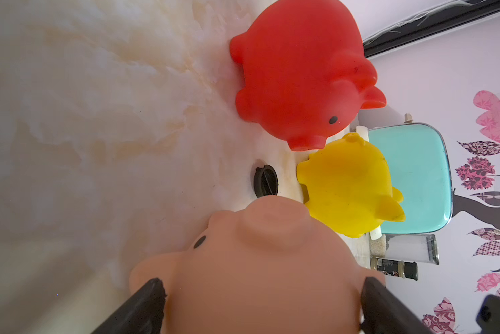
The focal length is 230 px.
Report the distance the peach-pink piggy bank near (266, 237) lies ahead of the fingertips along the gripper's heading. Measure in inches. Leave out the unit.
Answer:
0.4
The yellow piggy bank near (346, 187) closer than 4 in to the fingertips? Write 1 for yes and 0 for no.
Answer:
0
What vertical jog, in the gripper's own frame, puts the fingertips in line with the peach-pink piggy bank near (266, 237)? Measure in inches. Leave out the unit. Use signs: + is up.
Answer:
0.7
If I wanted my jaws lined up with the peach-pink piggy bank near (266, 237), how far would I slide sideways? Measure in inches. Leave out the unit. Count left as positive.
Answer:
-0.1
